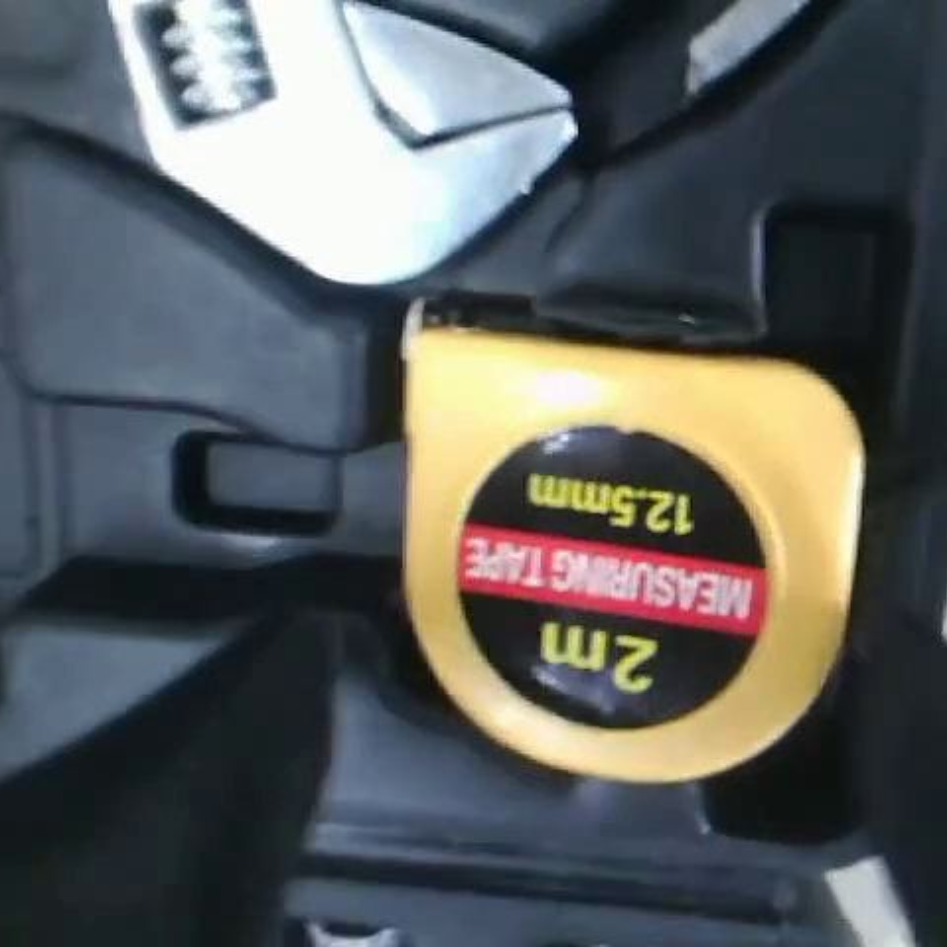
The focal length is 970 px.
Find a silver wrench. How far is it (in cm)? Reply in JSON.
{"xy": [371, 117], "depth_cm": 12.3}
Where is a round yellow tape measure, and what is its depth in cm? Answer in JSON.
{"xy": [630, 561], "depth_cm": 12.7}
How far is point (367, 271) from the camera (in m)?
0.129
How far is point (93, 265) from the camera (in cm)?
13.2
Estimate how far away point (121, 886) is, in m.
0.068
